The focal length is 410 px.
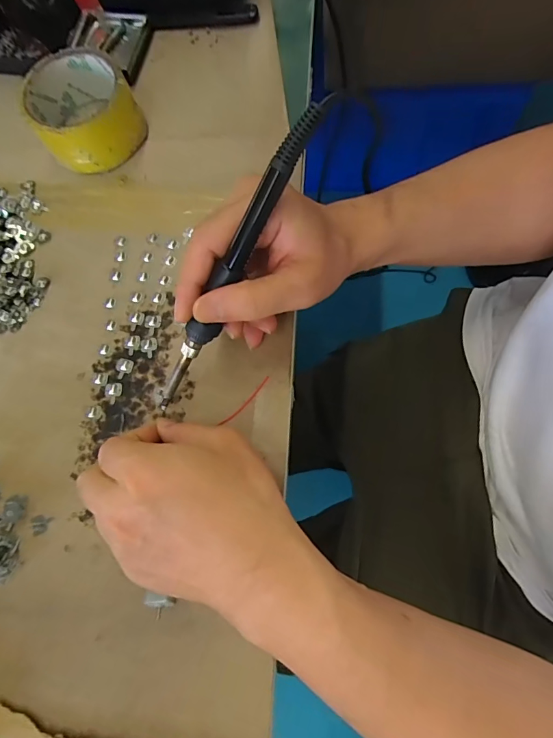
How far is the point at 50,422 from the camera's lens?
302 mm

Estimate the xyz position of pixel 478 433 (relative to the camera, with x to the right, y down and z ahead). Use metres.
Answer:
(0.186, 0.059, 0.378)

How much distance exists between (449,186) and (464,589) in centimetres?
34.0

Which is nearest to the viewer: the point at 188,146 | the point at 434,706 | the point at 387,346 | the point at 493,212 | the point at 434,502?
the point at 434,706

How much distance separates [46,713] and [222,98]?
0.475 metres

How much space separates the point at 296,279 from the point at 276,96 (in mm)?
232

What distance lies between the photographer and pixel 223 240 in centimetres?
23.2

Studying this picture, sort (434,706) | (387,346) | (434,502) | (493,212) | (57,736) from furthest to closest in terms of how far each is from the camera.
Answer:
(387,346), (434,502), (493,212), (57,736), (434,706)

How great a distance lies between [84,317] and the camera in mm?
322

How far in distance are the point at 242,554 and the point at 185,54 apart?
436 millimetres

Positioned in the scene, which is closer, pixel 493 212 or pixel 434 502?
pixel 493 212

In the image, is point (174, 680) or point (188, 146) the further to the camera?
point (188, 146)

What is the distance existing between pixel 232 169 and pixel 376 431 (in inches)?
12.00

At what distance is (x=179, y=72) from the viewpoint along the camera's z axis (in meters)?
0.381

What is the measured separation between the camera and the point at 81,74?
0.353 m

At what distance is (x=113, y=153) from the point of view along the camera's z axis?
0.346 meters

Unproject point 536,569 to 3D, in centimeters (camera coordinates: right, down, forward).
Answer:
(22.4, 17.2, 35.2)

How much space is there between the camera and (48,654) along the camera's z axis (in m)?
0.259

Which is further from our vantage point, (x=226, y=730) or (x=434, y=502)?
(x=434, y=502)

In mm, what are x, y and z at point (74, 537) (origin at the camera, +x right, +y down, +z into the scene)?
(-137, 114, 278)

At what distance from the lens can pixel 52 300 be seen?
0.328m

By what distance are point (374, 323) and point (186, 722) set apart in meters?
0.470

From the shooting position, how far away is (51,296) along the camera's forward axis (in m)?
0.329
